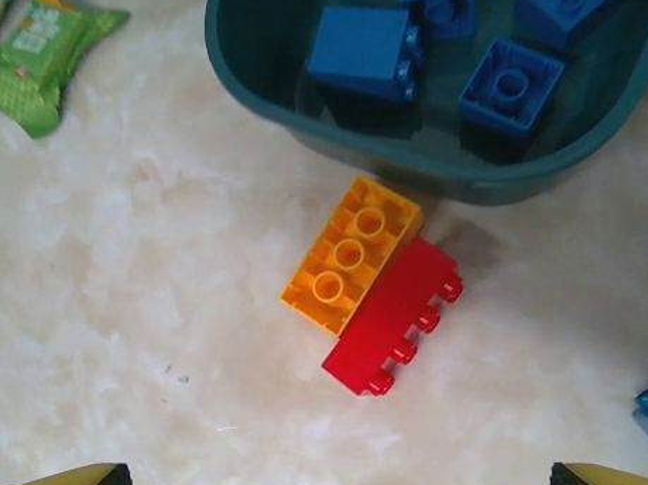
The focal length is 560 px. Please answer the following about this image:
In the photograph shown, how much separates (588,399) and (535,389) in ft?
0.066

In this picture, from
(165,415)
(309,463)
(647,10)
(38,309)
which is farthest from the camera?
(38,309)

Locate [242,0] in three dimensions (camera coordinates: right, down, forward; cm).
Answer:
(-3.4, -10.0, 23.8)

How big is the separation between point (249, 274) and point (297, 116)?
9.0 cm

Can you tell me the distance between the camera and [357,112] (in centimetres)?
26.7

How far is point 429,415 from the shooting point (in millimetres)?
227

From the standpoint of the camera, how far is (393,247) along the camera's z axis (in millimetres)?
226

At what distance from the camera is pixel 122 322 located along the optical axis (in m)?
0.276

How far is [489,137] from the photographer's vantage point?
24.6 centimetres

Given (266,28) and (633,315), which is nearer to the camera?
(633,315)

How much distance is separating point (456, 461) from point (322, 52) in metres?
0.181

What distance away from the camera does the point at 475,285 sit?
236mm

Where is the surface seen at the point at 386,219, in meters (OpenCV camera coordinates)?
(0.026, -0.009, 0.232)

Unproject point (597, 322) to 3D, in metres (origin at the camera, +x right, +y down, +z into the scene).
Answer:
(0.111, 0.032, 0.219)

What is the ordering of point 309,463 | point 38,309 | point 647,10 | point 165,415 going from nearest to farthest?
point 647,10 < point 309,463 < point 165,415 < point 38,309

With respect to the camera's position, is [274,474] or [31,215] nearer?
[274,474]

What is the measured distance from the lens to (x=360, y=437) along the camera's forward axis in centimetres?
23.2

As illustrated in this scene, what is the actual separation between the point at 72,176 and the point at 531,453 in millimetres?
266

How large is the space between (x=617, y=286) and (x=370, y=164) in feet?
0.368

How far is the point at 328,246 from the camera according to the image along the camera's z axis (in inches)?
9.37

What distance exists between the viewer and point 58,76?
31.4cm

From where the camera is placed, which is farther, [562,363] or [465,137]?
[465,137]

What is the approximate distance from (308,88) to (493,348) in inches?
5.96
